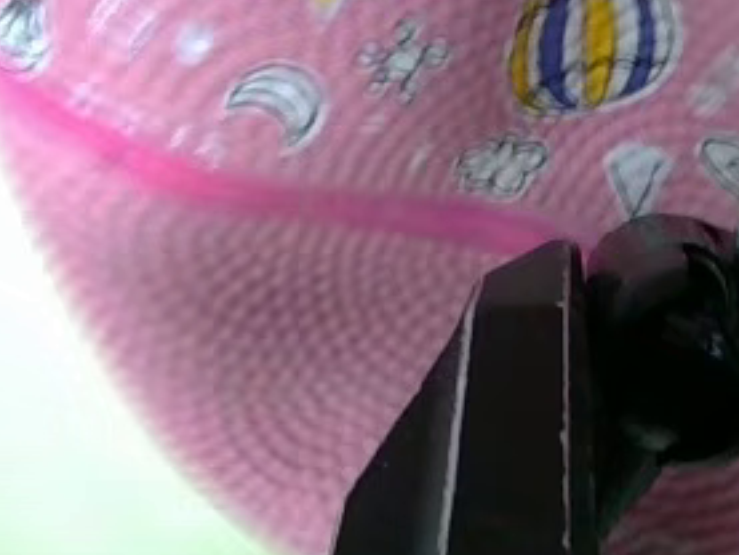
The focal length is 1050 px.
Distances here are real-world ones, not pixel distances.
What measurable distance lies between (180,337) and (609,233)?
0.136 feet

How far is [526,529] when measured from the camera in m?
0.063

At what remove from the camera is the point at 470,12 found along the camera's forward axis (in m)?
0.096

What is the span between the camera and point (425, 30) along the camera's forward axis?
0.315 ft

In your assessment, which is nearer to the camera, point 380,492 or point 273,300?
point 380,492

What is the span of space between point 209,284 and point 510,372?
36mm

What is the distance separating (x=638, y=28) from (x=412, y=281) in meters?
0.032

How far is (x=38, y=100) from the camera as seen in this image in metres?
0.097

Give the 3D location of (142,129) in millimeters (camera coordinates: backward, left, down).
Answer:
(-95, 20, -13)

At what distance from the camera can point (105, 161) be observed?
0.096 metres

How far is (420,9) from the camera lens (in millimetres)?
95

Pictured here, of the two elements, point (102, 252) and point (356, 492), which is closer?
point (356, 492)

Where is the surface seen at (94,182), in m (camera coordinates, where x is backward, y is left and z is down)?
(-0.097, 0.024, -0.009)

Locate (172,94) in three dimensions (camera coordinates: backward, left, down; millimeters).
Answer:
(-94, 17, -16)

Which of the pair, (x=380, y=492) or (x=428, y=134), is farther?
(x=428, y=134)

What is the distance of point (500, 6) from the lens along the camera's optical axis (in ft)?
0.315

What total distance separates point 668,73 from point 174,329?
0.052m

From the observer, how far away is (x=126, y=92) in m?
0.094

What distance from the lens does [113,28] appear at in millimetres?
94
